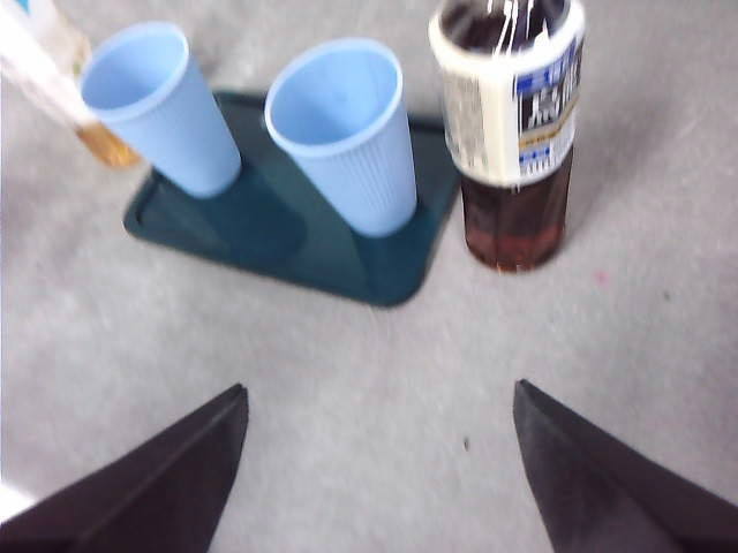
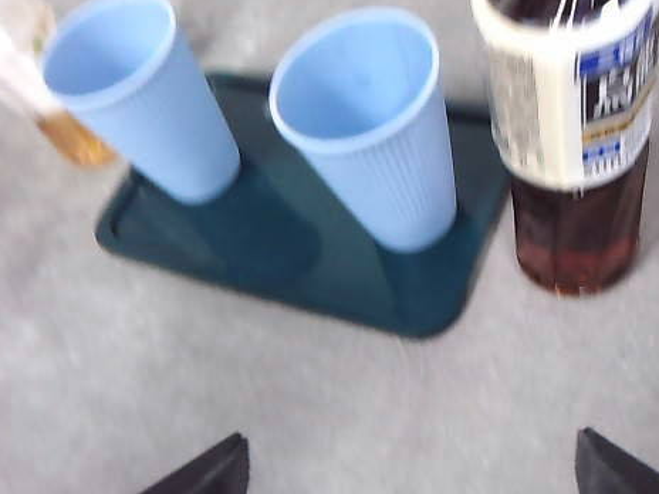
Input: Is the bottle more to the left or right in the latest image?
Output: right
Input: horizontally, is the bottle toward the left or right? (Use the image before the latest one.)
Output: right
